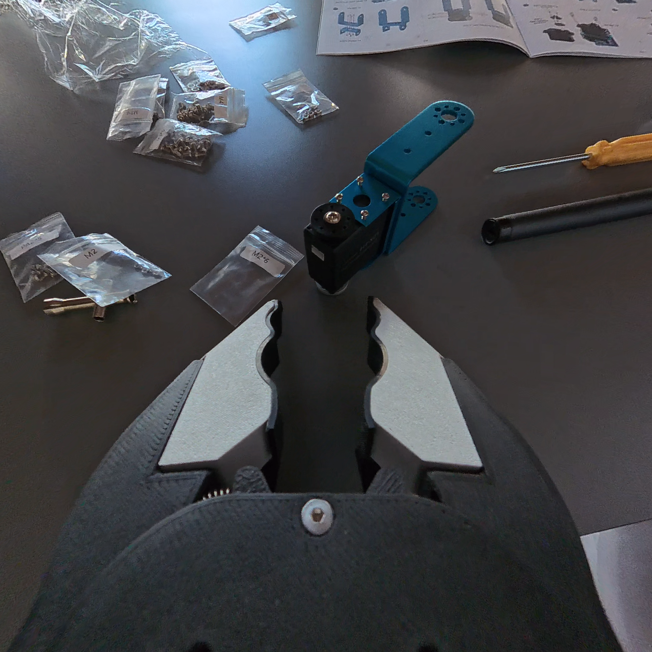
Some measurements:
Q1. What depth would a depth sensor at the camera report for the point at <270, 153>? I need it in inches.
A1. 8.4 inches

Q2. How far away from the viewer does the point at <55, 526> sit? I need it in inches.
A2. 4.7 inches

Q3. Of the point at <336, 467> and the point at <324, 329>, which has the smaller depth?
A3. the point at <336, 467>

Q4. camera distance: the point at <133, 27> less than the point at <122, 355>? Write 1 for yes and 0 for no.
A4. 0

Q5. The point at <464, 305> — depth? I need it in inches.
A5. 6.3 inches

Q6. What is the Euclidean distance between the point at <464, 305> and the point at <336, 467>? I need it in inches.
A6. 4.5 inches

Q7. Give me the direct distance from the point at <270, 153> to the point at <324, 329>. I need it in inches.
A7. 6.1 inches

